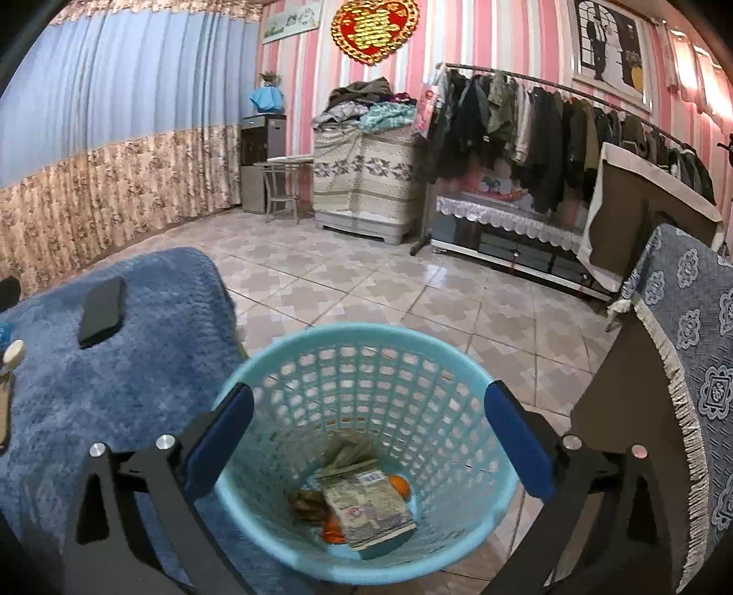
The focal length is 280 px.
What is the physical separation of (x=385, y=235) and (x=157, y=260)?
168.9 centimetres

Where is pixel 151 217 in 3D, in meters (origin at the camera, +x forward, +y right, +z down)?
(1.960, -2.011, -0.769)

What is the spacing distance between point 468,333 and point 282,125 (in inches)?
101.11

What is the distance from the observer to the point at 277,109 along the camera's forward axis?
2.220 m

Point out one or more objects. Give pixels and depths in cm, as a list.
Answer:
- crumpled printed packet [367, 508]: 28.0 cm
- blue-covered table [138, 394]: 18.8 cm
- light blue plastic basket [463, 380]: 26.7 cm

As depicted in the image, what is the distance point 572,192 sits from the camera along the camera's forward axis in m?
1.478

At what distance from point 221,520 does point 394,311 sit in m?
1.153

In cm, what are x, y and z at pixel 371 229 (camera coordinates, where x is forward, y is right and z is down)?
(197.9, 2.2, -50.8)

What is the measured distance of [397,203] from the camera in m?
1.821

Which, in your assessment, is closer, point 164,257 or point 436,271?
point 164,257

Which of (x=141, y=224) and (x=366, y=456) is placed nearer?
(x=366, y=456)

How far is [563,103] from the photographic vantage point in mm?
1045

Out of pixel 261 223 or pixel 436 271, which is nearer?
pixel 436 271

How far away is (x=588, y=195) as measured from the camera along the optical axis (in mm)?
1406

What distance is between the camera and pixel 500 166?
1.711 meters

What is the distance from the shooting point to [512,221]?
157.3 centimetres

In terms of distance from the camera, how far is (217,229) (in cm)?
217.7

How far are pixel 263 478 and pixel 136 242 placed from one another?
272.9 cm
